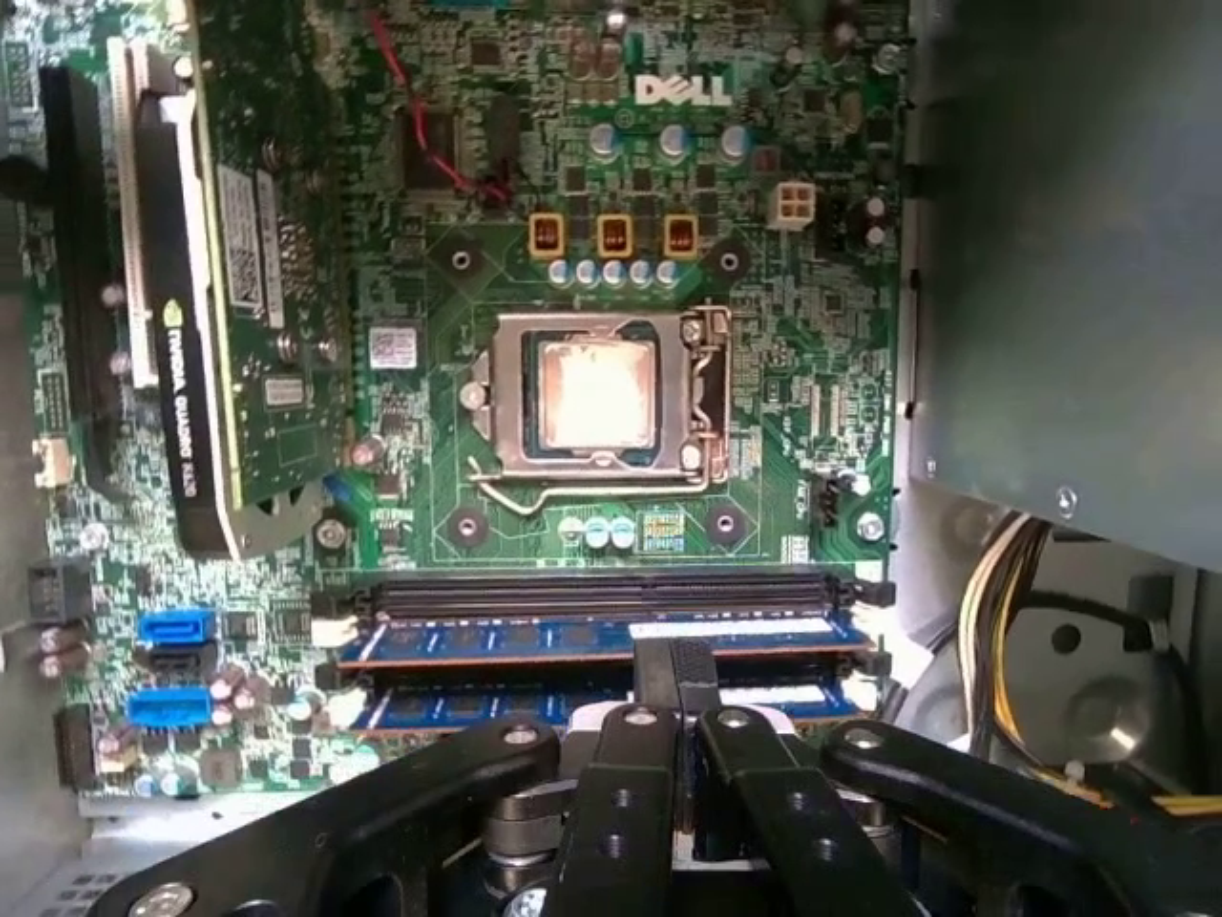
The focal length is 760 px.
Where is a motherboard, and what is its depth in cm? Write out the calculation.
Position in the image: (461, 325)
Endpoints: (35, 398), (892, 398)
Size in pixels = 892 - 35 = 857 px
Real size ≈ 24.4 cm
Distance = focal length · real size / size in pixels = 760 · 24.4 / 857 = 21.6 cm
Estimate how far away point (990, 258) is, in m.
0.19
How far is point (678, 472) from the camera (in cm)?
21.5
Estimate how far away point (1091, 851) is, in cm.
8.4
